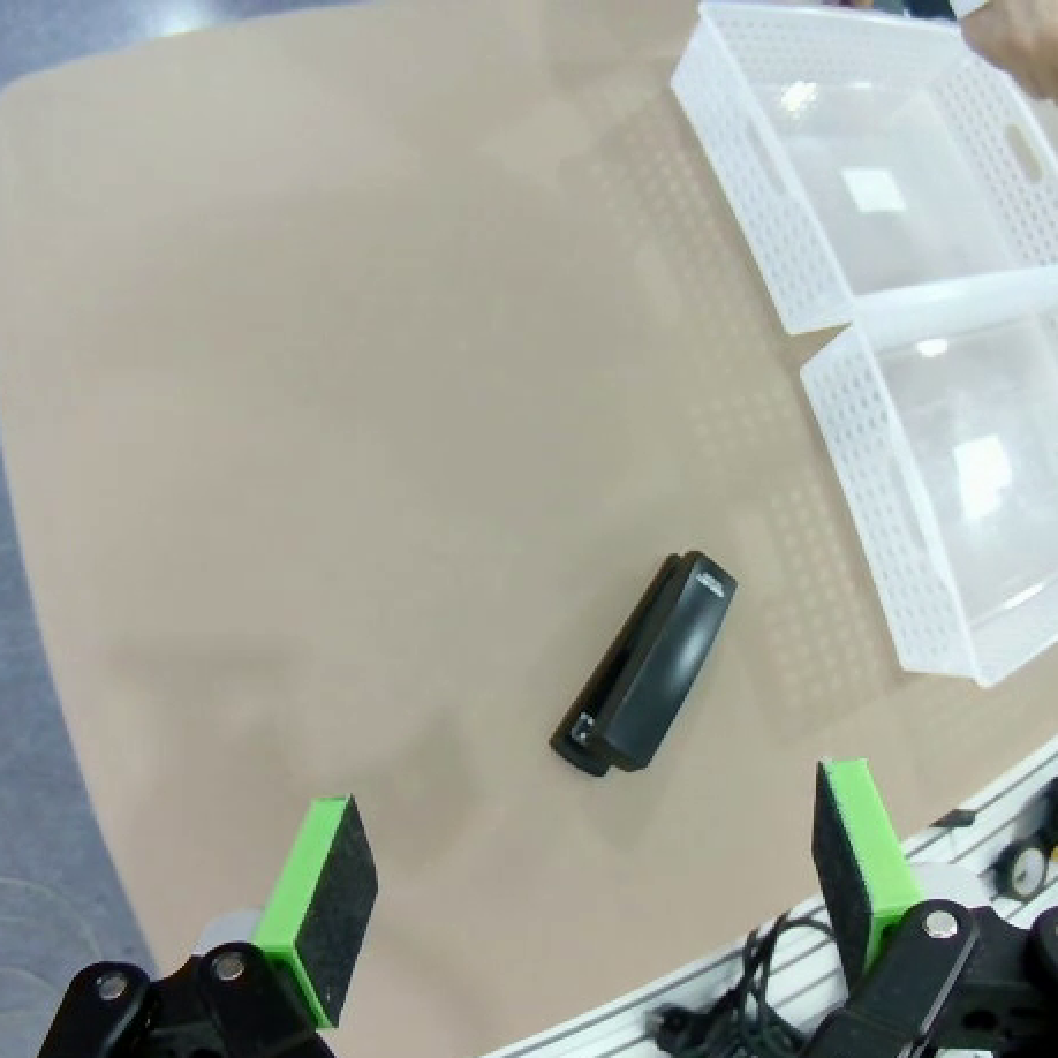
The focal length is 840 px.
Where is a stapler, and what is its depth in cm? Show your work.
Pixel: (646, 667)
Opposite edges: (586, 771), (718, 566)
Size in pixels = √((718 − 586)² + (771 − 566)²) = 244 px
Actual size ≈ 12.0 cm
Depth = focal length × actual size / size in pixels = 840 × 12.0 / 244 = 41.3 cm
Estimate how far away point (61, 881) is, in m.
1.077
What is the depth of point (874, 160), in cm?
52.3
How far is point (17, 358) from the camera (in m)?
0.365
